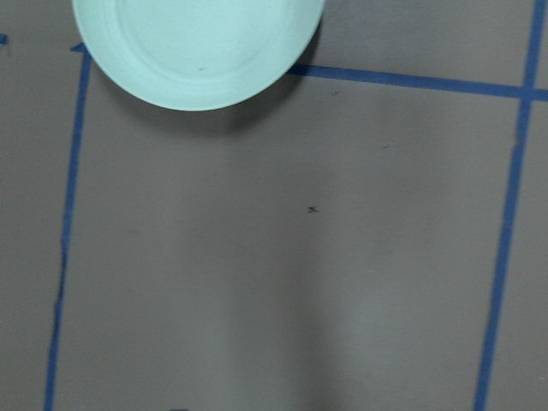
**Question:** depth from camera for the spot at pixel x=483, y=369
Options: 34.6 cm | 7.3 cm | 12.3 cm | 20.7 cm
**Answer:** 34.6 cm

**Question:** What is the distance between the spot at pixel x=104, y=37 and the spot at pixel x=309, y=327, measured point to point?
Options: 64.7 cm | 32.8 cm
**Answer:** 32.8 cm

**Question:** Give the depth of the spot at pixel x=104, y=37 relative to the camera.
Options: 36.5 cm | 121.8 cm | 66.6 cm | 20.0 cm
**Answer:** 36.5 cm

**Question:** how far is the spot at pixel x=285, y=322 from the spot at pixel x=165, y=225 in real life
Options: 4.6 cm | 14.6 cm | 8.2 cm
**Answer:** 14.6 cm

